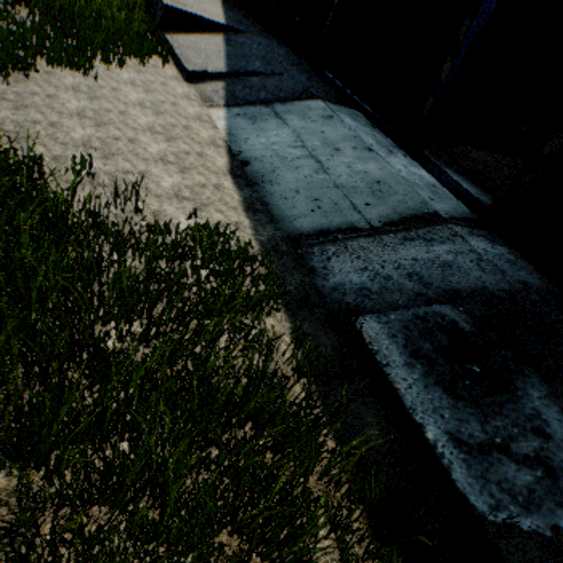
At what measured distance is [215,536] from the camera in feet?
8.99

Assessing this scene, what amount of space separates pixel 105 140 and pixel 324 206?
10.1ft

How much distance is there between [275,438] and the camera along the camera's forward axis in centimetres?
341

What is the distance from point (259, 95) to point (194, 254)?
616cm

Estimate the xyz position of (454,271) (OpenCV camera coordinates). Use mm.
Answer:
(2075, -87, 6232)

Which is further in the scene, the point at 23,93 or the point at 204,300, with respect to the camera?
the point at 23,93

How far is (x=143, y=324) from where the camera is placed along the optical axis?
4.31m

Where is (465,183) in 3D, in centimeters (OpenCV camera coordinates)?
(317, -163, 916)

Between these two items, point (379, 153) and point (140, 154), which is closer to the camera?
point (140, 154)

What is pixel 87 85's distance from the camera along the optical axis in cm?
859

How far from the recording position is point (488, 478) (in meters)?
3.82

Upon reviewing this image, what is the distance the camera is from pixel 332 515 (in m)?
3.29

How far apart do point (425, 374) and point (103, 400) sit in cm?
289

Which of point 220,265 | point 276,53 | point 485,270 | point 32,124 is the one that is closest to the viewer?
point 220,265

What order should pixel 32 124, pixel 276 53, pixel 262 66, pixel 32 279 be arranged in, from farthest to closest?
pixel 276 53
pixel 262 66
pixel 32 124
pixel 32 279

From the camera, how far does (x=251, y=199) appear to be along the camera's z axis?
7201 mm

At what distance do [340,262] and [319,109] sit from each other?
4754mm

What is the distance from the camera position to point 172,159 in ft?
24.2

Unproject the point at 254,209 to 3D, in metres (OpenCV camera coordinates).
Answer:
(-0.36, -0.92, 6.98)

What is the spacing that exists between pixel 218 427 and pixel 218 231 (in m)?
3.06

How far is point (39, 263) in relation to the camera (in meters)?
3.77

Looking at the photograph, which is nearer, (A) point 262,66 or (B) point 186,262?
(B) point 186,262

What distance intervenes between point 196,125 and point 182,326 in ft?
18.1
